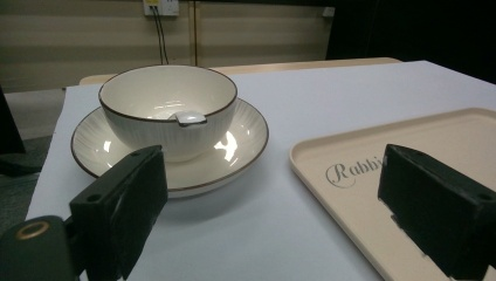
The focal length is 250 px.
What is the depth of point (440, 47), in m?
1.13
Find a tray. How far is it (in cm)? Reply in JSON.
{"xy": [336, 160], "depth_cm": 27.1}
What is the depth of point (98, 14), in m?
1.14
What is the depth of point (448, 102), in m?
0.44
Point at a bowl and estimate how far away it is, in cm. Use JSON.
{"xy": [167, 103], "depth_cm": 26.5}
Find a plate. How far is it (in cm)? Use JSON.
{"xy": [199, 175], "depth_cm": 23.1}
